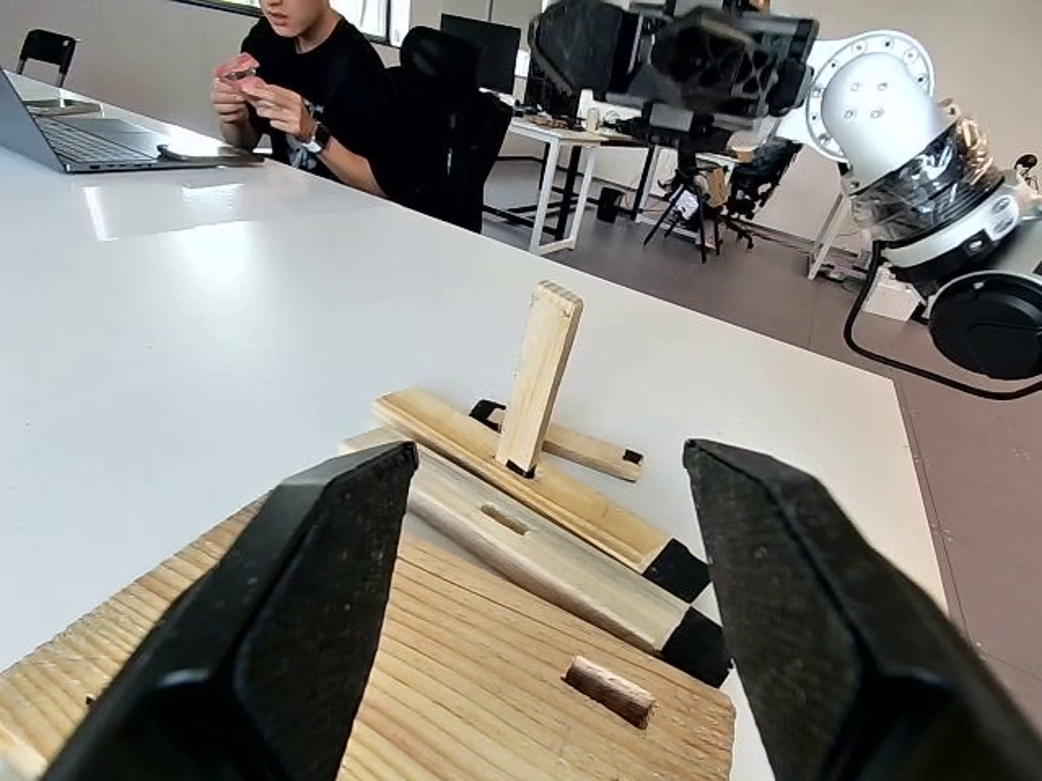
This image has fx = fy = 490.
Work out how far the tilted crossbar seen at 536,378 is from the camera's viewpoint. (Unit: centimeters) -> 26.5 cm
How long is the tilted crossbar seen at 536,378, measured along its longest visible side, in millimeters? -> 110 mm
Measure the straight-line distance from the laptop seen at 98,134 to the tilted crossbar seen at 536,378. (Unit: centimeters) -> 94.5 cm
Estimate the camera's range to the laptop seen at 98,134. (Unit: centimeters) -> 76.1 cm
